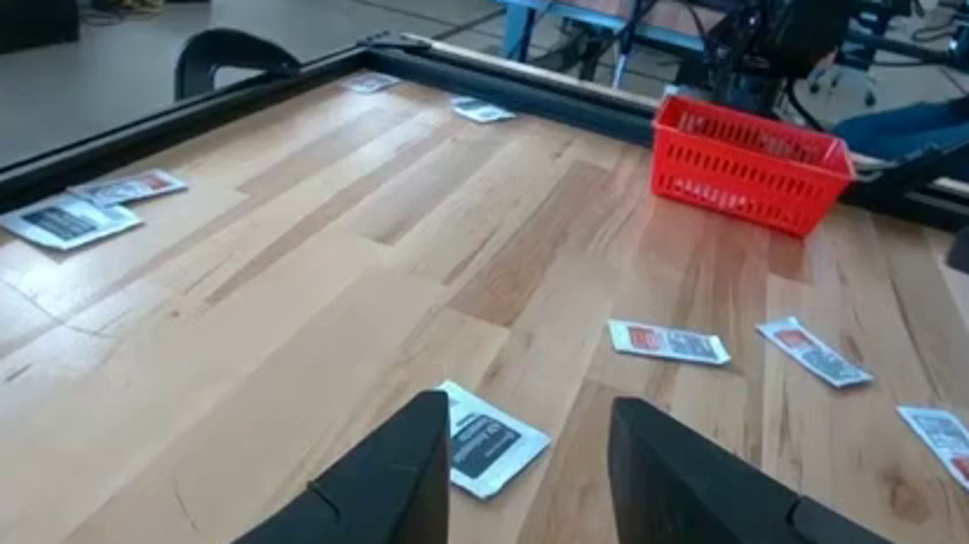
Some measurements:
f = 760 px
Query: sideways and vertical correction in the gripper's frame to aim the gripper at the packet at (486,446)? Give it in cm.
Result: left 1, down 11
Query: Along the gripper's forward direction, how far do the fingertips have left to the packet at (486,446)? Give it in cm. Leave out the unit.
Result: 19
